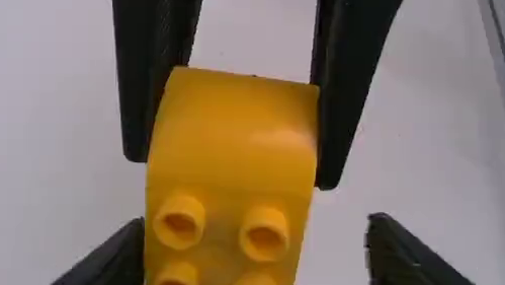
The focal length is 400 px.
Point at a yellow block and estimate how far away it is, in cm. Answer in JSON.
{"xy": [233, 156], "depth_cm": 7.3}
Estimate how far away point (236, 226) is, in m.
0.076
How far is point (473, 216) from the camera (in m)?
0.336
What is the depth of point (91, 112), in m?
0.309
